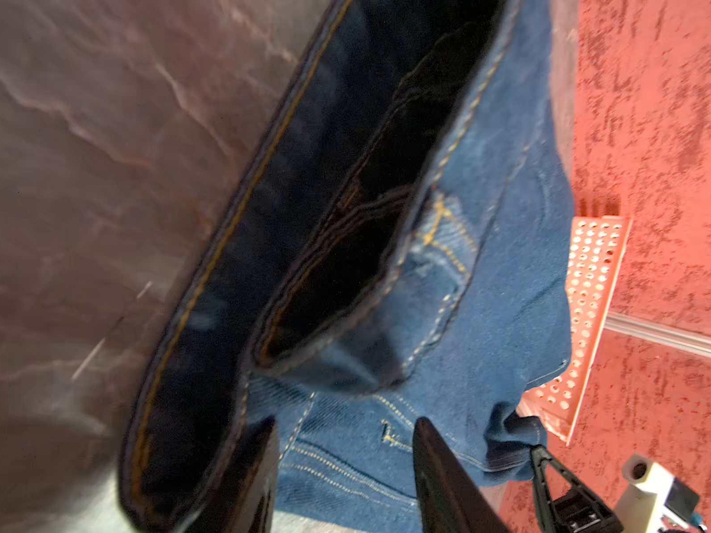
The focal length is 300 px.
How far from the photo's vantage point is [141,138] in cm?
6.7

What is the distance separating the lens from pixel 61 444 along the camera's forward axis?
2.65 inches

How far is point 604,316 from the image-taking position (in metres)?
0.450

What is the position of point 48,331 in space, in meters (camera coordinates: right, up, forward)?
(-0.065, -0.013, 0.062)

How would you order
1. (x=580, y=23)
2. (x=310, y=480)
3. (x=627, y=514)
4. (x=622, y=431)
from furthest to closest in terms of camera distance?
1. (x=622, y=431)
2. (x=580, y=23)
3. (x=627, y=514)
4. (x=310, y=480)

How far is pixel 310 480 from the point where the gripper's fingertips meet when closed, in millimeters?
49

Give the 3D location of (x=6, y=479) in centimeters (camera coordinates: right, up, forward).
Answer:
(-7.4, -4.2, 6.2)

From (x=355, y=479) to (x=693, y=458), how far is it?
0.889 metres

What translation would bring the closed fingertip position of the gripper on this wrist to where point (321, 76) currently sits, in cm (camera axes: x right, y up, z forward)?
(-0.7, 10.7, 0.0)

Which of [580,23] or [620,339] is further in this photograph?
[620,339]

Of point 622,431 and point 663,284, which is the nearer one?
point 663,284

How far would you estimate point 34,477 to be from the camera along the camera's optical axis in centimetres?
6.5

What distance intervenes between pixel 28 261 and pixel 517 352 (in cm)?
31.0

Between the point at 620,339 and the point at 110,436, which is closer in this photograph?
the point at 110,436

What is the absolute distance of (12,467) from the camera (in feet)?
0.203

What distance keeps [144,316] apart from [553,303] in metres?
0.275

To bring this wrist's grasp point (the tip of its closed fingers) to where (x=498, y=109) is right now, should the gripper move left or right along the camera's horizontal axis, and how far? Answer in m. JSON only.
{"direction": "right", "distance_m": 0.035}

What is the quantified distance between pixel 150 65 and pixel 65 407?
75 millimetres

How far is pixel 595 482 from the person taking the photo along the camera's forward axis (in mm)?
685

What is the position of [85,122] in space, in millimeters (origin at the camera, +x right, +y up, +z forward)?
(-56, 28, 60)

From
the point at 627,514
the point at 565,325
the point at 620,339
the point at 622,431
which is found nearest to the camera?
the point at 565,325

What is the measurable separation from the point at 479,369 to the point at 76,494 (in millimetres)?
236

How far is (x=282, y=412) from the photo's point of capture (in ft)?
0.304

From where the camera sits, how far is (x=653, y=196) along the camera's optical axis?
47.9 cm

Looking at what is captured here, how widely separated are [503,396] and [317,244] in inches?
11.70

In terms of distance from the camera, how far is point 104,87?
0.199ft

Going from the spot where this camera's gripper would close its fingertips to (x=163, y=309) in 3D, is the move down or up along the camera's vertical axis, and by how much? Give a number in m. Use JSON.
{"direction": "up", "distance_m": 0.040}
